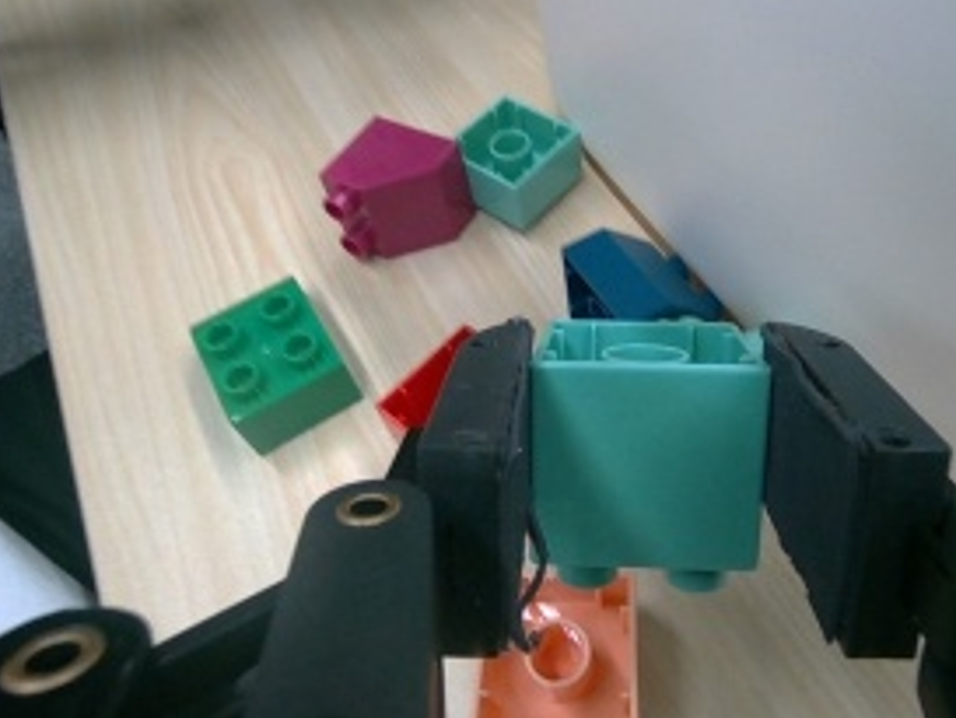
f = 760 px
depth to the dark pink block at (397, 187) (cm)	22.1
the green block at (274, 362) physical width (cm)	3.1
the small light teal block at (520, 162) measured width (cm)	3.7
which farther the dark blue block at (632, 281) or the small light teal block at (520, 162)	small light teal block
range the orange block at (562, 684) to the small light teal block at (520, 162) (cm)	15.2
